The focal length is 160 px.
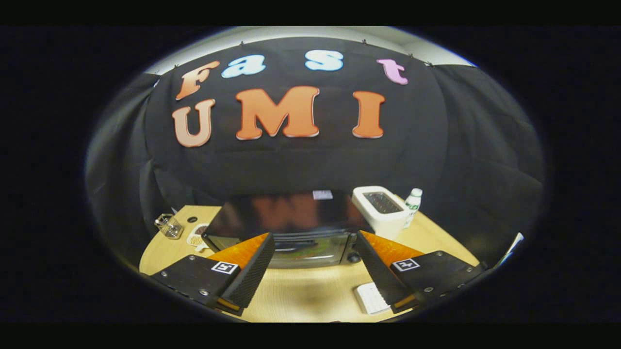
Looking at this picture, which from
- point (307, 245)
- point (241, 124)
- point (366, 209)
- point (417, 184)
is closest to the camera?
point (307, 245)

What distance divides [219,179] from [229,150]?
18.4 cm

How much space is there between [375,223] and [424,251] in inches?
10.51

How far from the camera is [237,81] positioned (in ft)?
1.70

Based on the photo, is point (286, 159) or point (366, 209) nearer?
point (366, 209)

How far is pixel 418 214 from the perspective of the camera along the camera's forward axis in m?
0.62

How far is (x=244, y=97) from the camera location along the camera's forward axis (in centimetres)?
55.2

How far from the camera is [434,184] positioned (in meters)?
0.84

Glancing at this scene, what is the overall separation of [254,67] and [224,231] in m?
0.74

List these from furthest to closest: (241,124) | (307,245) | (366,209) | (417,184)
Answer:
(417,184)
(241,124)
(366,209)
(307,245)

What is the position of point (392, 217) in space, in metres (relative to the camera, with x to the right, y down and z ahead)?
(0.212, 0.116, 0.387)

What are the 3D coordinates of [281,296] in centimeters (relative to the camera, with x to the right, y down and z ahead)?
(-8.0, 31.4, 27.2)

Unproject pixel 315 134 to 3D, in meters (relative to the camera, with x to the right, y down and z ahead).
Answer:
(0.004, -0.228, 0.661)

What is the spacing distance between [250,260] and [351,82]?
2.551ft

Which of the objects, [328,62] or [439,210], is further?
[439,210]

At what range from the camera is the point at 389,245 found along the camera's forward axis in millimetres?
108

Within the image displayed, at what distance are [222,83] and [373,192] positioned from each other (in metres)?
0.86

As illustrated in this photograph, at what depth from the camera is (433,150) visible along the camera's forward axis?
2.444 feet

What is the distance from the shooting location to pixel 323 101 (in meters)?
0.60

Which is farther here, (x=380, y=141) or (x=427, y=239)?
(x=380, y=141)

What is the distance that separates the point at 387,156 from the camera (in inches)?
28.94

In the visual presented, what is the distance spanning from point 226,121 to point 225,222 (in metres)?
0.54

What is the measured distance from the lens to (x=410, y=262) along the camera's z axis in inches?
2.82
